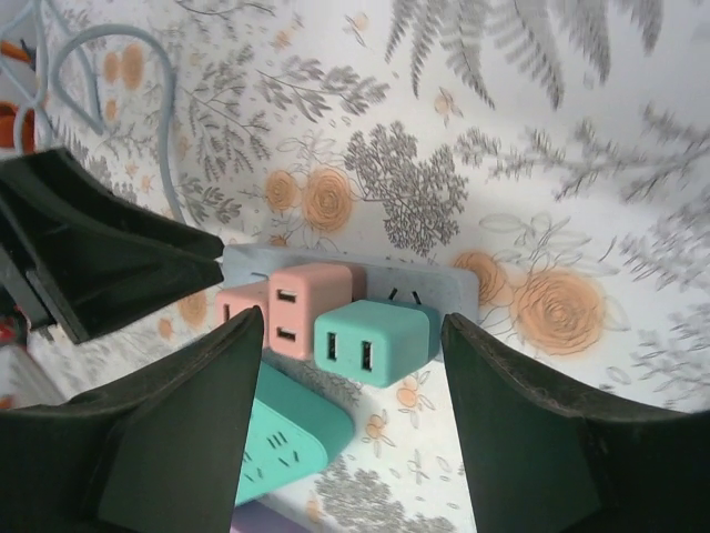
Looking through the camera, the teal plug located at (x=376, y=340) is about 0.172 m away.
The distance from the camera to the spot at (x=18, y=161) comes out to 0.219 m.
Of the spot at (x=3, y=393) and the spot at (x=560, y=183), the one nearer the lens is the spot at (x=560, y=183).
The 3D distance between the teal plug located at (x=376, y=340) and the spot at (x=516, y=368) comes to 0.084 m.
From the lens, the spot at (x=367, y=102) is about 0.250 m away.
